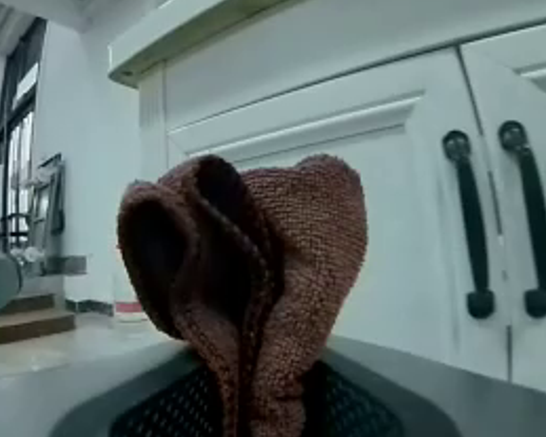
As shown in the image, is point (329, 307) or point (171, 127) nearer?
point (329, 307)

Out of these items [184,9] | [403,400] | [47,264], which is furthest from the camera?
[47,264]

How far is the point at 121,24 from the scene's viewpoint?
218.3cm

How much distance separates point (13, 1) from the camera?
1.96 metres

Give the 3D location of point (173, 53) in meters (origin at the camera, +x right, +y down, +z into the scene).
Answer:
(-0.114, -0.185, 0.324)

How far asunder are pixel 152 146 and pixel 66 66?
11.302 feet

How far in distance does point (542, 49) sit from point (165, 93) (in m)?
0.35

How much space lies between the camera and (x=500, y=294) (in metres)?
0.18

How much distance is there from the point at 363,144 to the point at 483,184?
91mm

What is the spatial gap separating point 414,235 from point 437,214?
0.073 ft

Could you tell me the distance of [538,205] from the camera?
15.2cm

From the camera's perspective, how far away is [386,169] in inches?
8.87

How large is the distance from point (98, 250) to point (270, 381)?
258.1cm

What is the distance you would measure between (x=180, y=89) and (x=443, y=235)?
11.47 inches

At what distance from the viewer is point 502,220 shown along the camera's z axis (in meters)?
0.18

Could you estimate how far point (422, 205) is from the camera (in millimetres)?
212

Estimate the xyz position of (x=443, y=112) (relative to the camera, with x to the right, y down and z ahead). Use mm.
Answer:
(120, -71, 198)

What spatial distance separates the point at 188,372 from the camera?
0.08m

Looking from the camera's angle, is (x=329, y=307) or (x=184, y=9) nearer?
(x=329, y=307)

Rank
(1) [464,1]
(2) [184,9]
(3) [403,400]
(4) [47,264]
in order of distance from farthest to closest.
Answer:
(4) [47,264] > (2) [184,9] > (1) [464,1] > (3) [403,400]

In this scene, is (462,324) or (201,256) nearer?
(201,256)

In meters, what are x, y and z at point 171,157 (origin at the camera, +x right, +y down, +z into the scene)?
(-0.108, -0.064, 0.326)

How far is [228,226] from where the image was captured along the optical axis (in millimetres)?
77
